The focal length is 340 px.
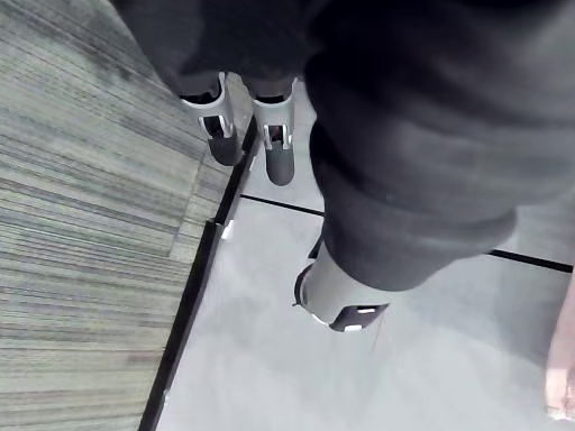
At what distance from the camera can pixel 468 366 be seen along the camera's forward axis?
1.051 feet

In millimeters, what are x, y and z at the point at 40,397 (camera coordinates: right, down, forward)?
(-411, 307, 612)

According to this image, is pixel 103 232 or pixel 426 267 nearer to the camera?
pixel 426 267

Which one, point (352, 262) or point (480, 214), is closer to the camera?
point (480, 214)

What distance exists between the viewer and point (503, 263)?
12.68 inches

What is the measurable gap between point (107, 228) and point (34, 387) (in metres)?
0.284

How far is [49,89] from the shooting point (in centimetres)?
54.0

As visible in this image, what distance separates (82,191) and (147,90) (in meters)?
0.202

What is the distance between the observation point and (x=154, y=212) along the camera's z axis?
670mm

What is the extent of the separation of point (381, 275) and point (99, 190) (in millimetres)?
627

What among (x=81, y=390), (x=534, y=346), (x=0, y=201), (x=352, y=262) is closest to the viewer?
(x=352, y=262)

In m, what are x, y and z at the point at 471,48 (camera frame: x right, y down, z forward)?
(0.023, -0.021, 0.041)

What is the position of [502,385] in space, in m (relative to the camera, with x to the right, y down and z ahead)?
(0.200, 0.159, 0.295)

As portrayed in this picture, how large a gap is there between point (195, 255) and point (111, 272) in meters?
0.155

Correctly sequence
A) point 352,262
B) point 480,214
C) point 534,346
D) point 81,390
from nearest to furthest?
point 480,214 < point 352,262 < point 534,346 < point 81,390

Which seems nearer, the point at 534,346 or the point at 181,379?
the point at 534,346

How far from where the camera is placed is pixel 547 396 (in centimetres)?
25.9

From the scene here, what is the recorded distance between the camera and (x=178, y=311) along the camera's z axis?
740 millimetres

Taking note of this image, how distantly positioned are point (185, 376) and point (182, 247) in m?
0.248

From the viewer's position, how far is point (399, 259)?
0.073 meters

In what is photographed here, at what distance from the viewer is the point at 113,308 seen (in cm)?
65.8

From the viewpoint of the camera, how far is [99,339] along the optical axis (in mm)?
653

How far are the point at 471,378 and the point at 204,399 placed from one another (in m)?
0.467
